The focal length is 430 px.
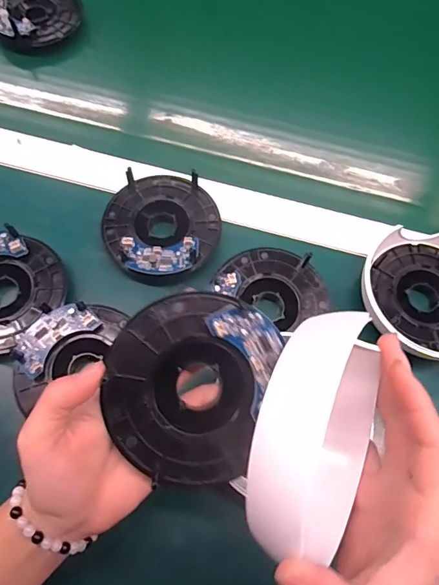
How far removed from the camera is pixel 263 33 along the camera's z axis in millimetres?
1054

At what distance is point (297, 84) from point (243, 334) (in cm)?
103.8

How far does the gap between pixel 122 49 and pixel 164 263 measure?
0.873 m

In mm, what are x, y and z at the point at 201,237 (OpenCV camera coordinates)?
(-16, -48, 375)

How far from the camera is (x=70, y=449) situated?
214mm

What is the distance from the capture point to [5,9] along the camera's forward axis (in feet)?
1.578

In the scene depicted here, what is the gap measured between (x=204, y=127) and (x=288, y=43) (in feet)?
2.490

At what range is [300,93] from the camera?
3.613 ft

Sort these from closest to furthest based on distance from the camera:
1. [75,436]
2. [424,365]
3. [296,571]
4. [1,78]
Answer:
[296,571]
[75,436]
[424,365]
[1,78]

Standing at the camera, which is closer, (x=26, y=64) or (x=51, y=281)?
(x=51, y=281)

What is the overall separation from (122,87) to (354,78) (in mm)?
575

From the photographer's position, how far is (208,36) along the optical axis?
105.3 cm

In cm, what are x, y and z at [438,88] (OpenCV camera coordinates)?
(50.8, -47.5, 100.0)

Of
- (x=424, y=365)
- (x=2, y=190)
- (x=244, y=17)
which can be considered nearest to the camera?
(x=424, y=365)

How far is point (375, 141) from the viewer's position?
3.703ft

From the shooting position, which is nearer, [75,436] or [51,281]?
[75,436]

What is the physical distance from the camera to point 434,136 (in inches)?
42.23

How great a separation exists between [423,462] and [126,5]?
1074 millimetres

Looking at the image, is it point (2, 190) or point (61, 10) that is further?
point (61, 10)

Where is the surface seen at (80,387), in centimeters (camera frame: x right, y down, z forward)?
(-6.5, 4.4, 20.2)

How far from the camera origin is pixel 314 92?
109.4cm

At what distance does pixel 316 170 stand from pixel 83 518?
361 mm

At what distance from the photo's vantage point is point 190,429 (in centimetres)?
23.1
